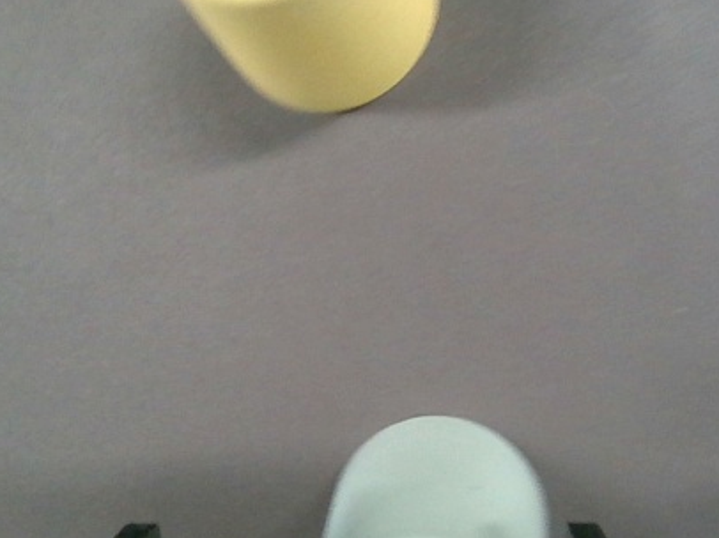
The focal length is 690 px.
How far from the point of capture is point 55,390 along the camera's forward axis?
0.26 meters

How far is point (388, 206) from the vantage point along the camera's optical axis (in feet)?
0.78

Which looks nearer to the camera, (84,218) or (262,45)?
(262,45)

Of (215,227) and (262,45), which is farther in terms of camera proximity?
(215,227)

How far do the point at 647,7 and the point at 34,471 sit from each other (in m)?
0.27

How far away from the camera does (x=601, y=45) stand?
0.740 ft

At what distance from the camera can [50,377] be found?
25.6 cm

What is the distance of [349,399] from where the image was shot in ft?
0.79

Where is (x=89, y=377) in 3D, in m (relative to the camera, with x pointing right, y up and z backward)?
(-0.099, -0.040, -0.254)

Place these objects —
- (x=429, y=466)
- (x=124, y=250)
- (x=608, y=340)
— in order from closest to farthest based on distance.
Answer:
(x=429, y=466) < (x=608, y=340) < (x=124, y=250)

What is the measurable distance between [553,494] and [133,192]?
0.599 feet

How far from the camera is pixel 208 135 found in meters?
0.24

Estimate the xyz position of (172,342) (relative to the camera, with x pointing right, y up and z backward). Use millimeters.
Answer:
(-67, -27, -249)

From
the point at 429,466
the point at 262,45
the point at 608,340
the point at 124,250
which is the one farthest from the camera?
the point at 124,250

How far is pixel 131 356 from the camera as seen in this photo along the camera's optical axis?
251 millimetres

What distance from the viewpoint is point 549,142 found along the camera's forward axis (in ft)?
0.75

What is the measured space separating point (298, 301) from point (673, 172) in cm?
13.4

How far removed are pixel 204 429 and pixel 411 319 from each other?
0.280 feet

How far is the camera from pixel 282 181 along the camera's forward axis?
24.2cm

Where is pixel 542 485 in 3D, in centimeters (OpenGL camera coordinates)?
(6.4, -7.6, -23.3)

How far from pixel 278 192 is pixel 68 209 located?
0.255 feet

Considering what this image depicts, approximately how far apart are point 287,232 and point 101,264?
0.07 m

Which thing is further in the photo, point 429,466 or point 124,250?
point 124,250
